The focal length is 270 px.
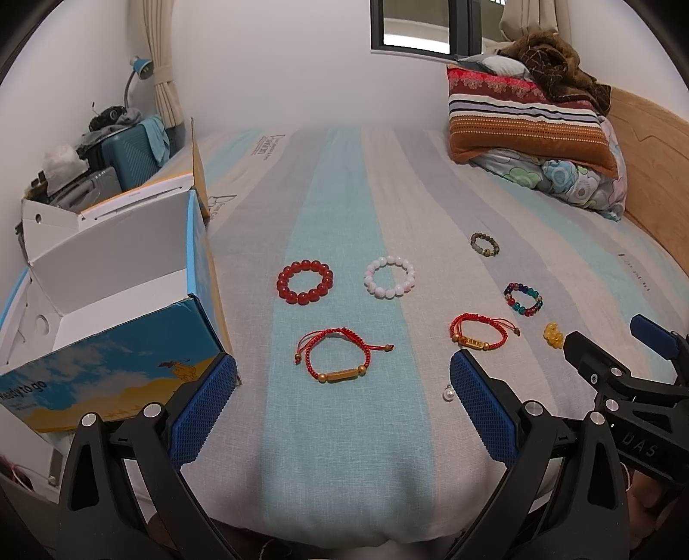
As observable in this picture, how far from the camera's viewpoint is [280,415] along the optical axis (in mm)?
209

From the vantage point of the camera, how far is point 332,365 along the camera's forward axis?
0.248 m

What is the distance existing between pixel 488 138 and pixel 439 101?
1.574 feet

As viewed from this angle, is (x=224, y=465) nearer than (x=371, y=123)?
Yes

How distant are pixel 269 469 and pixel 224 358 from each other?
14.2 cm

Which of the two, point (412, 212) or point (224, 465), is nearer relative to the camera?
point (224, 465)

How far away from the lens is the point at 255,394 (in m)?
0.222

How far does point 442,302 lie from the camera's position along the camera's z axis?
0.307 m

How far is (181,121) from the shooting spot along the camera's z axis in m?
0.953

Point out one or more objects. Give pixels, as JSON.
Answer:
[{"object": "white bead bracelet", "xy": [389, 282]}, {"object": "red bead bracelet", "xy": [305, 282]}]

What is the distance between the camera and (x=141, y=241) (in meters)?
0.297

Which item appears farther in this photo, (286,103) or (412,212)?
(286,103)

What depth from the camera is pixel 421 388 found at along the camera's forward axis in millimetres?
227

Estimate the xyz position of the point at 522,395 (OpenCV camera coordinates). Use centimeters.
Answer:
(18.6, 11.5, 20.8)

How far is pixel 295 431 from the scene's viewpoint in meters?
0.199

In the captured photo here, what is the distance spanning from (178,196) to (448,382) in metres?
0.393

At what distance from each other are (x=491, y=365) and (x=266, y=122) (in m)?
1.307

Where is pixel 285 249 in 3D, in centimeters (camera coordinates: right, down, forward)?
(-8.6, -5.1, 39.3)
